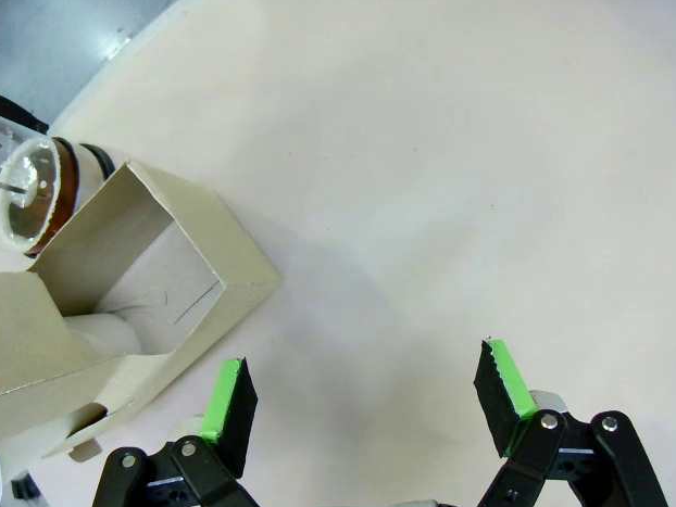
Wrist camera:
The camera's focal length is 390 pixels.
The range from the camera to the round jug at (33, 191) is 19.0 centimeters.
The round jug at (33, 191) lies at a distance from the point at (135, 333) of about 13.0 centimeters.
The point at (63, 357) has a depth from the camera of 14.5 centimeters.
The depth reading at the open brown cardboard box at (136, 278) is 26.8 centimeters.
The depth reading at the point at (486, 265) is 22.9 centimeters.
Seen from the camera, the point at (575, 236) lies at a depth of 22.0 centimeters.
